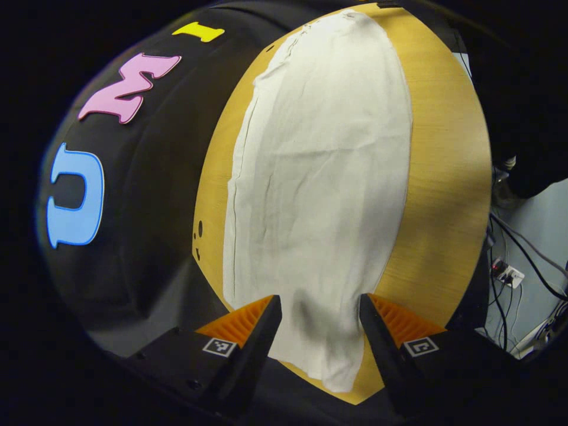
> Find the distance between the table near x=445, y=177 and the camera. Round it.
Close to 9 cm.
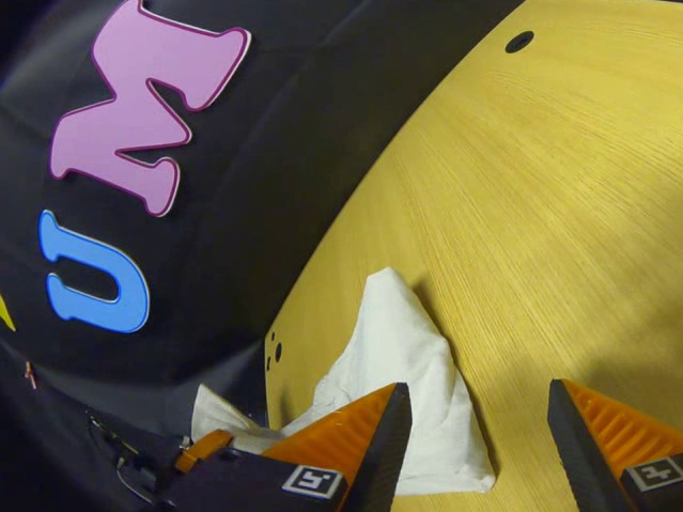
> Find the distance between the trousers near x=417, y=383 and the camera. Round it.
Close to 26 cm.
